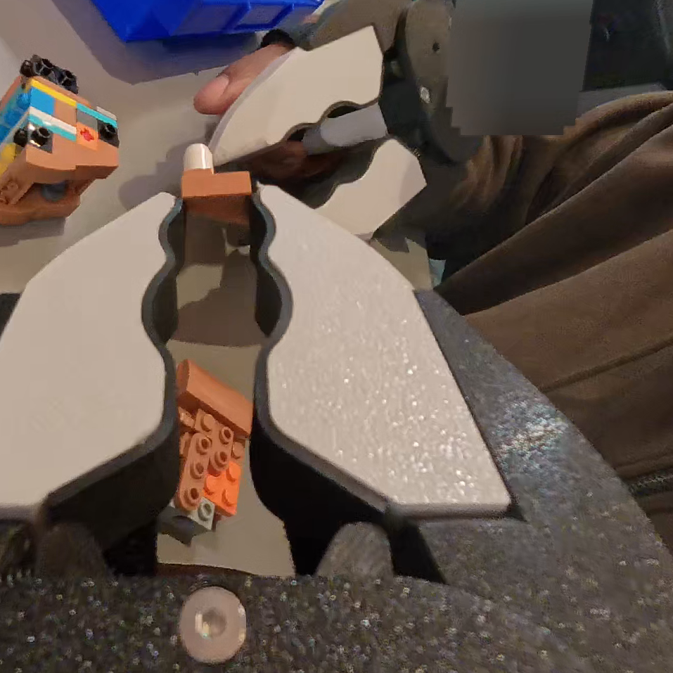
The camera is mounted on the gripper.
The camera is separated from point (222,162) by 17.5 centimetres.
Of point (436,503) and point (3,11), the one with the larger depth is point (3,11).
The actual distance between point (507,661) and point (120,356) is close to 5.5 centimetres.
